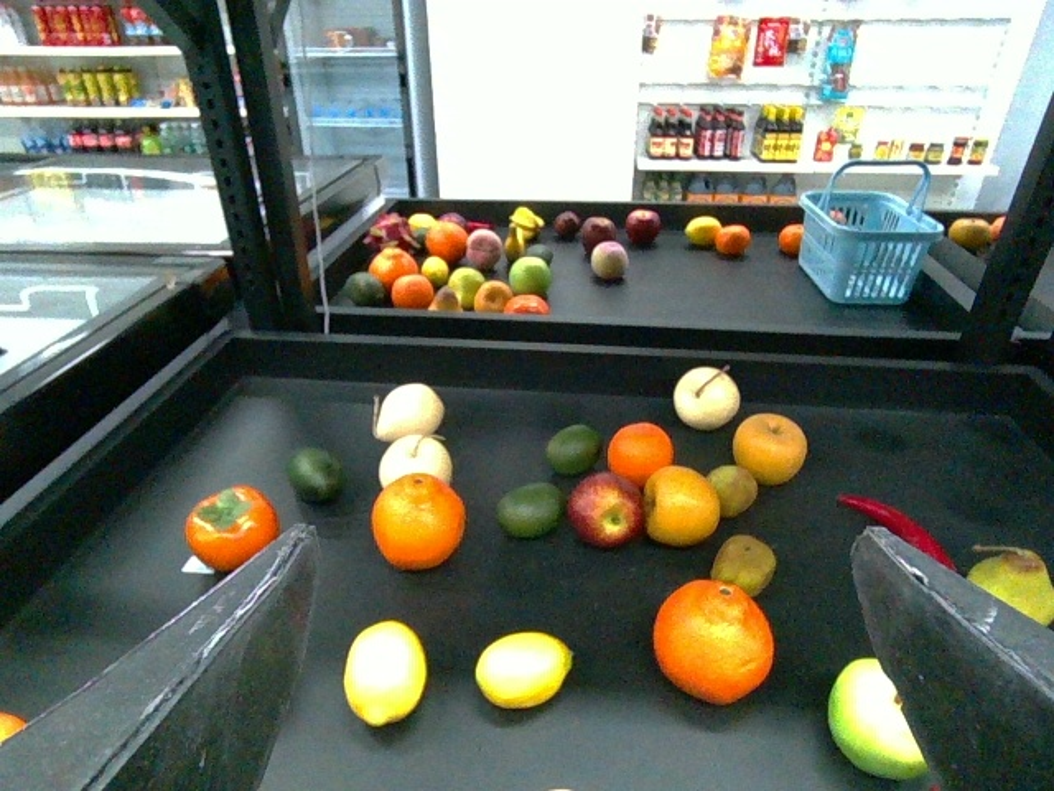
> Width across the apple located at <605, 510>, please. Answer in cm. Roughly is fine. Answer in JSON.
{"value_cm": 8}
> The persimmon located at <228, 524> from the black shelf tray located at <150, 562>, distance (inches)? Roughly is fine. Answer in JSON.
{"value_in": 5}
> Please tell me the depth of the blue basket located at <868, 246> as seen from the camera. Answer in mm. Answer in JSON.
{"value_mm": 1228}
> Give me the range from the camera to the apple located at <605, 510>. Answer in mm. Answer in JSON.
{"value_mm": 702}
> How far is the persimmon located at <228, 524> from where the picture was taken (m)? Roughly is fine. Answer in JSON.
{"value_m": 0.67}
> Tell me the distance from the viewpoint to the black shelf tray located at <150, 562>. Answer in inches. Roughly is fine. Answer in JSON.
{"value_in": 28}
